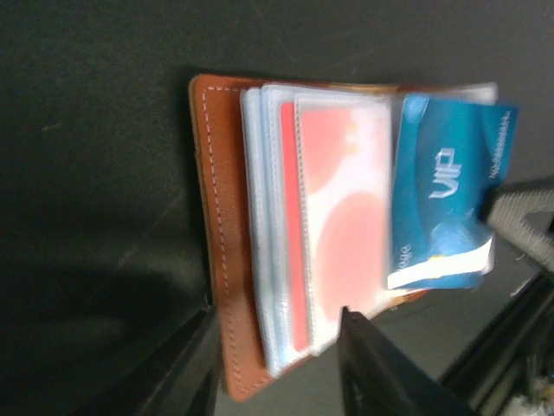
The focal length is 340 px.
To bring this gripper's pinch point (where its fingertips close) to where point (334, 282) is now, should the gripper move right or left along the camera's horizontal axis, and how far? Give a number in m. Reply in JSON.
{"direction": "right", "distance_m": 0.020}

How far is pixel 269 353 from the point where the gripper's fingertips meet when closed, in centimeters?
2.2

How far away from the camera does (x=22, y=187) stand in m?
0.076

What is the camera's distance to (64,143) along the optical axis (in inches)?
3.15

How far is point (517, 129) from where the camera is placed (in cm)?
27.9

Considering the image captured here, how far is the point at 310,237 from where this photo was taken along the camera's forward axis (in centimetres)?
11.7

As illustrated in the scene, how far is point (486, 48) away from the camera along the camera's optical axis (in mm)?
232

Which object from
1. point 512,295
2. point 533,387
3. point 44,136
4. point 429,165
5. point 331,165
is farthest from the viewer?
point 533,387

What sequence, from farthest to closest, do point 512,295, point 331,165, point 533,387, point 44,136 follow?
point 533,387 > point 512,295 > point 331,165 > point 44,136

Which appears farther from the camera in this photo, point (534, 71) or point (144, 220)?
point (534, 71)

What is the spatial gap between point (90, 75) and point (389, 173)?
0.112 meters

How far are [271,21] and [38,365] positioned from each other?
0.121 metres

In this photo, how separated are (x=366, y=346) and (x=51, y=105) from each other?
0.290ft

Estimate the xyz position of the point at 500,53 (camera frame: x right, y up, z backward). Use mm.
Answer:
(165, 116, -249)

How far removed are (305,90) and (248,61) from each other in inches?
0.83

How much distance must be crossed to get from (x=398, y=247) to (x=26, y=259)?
0.431 feet

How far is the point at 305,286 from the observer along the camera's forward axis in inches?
4.62

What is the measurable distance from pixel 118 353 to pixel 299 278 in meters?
0.058

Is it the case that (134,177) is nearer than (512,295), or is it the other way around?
(134,177)

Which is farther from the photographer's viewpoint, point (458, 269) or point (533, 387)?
point (533, 387)

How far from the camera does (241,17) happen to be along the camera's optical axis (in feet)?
0.356

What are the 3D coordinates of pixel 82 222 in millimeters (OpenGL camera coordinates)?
(-48, -3, -83)

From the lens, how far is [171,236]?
9.8cm

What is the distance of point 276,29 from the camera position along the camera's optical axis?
0.386 ft

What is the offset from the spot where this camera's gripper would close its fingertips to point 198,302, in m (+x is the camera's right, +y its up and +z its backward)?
(-0.025, 0.005, -0.009)

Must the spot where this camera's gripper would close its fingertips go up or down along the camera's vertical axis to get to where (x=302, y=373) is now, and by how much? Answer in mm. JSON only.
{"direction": "down", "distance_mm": 32}

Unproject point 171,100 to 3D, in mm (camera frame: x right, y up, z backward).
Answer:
(-30, 31, -96)
